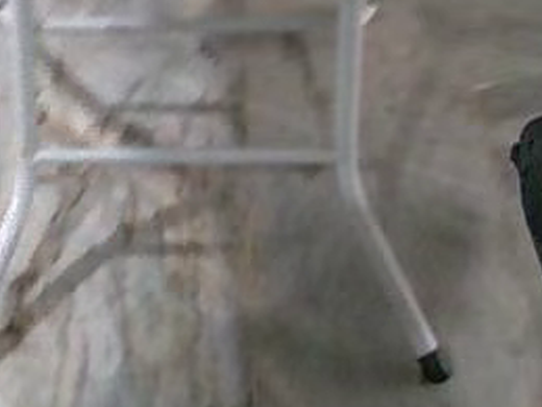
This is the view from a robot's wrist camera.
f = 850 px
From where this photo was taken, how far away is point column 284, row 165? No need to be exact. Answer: 107 cm
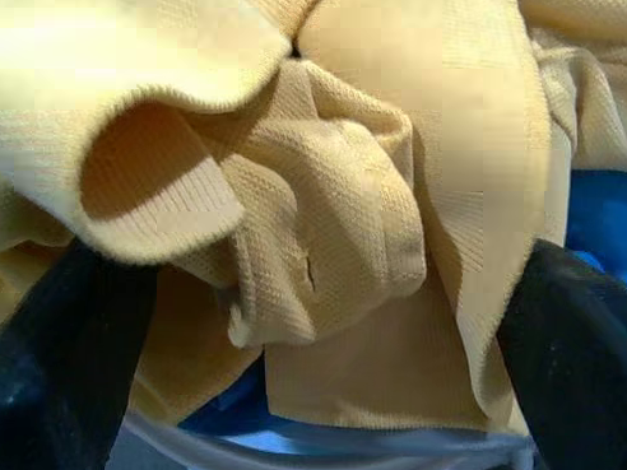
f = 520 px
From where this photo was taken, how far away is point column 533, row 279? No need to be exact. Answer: 8 cm
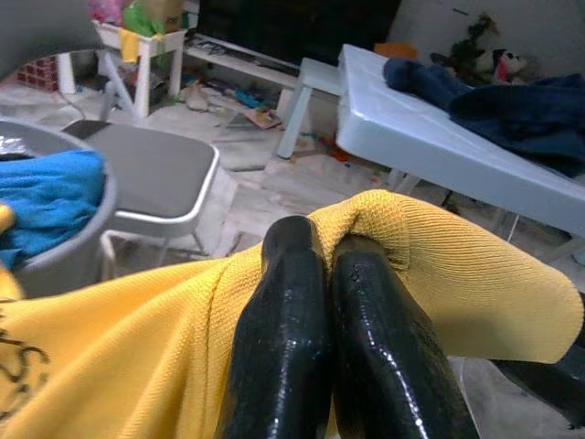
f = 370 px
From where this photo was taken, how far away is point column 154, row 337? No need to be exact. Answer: 10 cm
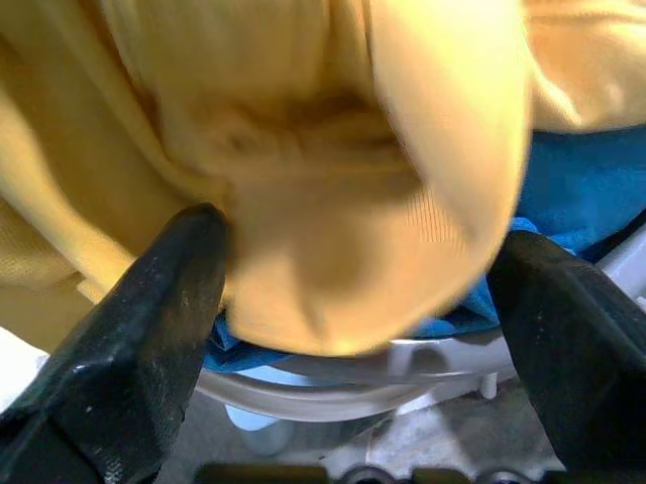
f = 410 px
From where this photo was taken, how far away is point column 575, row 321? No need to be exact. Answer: 7 cm
